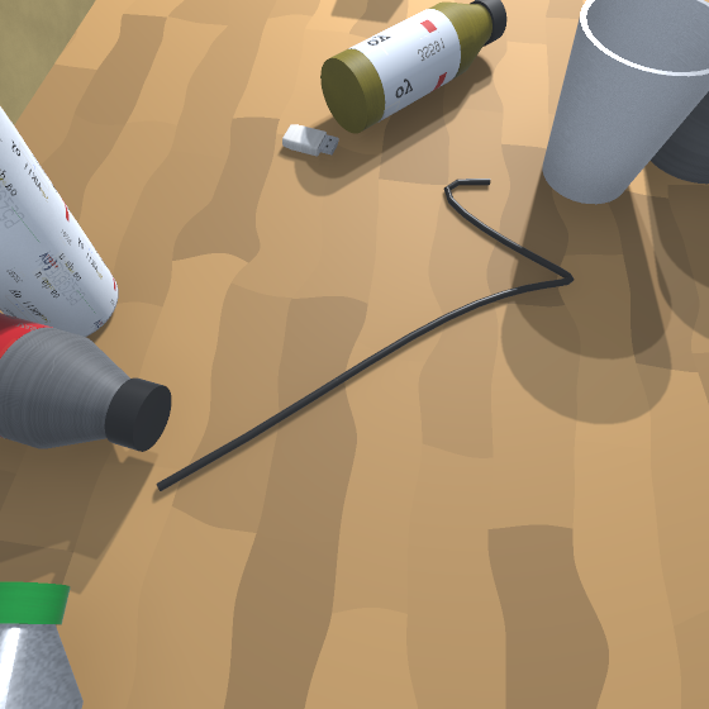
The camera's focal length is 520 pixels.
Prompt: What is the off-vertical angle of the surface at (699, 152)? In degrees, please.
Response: 1°

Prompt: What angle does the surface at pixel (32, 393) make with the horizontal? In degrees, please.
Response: 34°

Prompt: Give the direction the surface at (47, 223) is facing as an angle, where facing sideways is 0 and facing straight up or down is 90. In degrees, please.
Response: 0°

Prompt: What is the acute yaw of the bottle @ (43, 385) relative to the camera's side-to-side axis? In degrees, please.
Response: 16°

